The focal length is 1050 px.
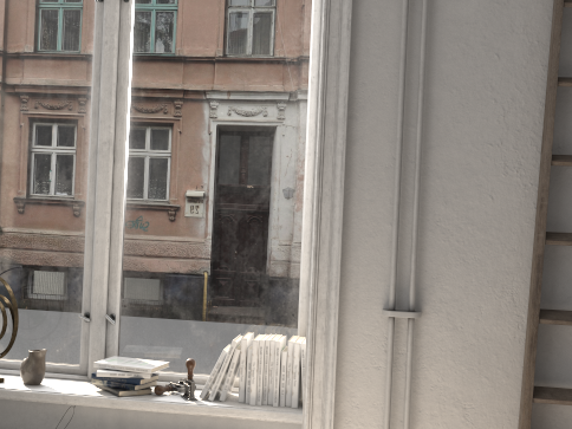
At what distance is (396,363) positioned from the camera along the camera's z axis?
360 centimetres

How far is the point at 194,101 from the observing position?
4186 millimetres

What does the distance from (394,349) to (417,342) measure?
83 millimetres

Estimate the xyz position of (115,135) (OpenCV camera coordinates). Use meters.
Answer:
(-0.69, -0.32, 4.21)

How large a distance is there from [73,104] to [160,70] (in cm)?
39

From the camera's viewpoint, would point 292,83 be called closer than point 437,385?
No

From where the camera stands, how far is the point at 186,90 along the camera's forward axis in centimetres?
419

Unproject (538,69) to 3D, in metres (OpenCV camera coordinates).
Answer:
(0.84, -0.48, 3.52)

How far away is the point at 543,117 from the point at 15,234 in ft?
7.06

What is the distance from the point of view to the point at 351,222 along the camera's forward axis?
361 cm

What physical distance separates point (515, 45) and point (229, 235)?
1.35 meters

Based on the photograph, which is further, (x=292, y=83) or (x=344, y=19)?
(x=292, y=83)

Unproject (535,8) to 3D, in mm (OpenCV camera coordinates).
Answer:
(830, -685, 3515)

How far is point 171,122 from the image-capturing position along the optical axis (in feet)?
13.8

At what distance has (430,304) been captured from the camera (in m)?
3.58

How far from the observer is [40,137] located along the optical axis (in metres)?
4.27

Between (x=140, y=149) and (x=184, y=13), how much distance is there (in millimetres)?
577

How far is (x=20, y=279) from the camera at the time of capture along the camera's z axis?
14.1 ft

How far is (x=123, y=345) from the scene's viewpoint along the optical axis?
13.9 ft

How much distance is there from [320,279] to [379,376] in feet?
1.26

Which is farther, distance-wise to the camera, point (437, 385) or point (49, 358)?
point (49, 358)
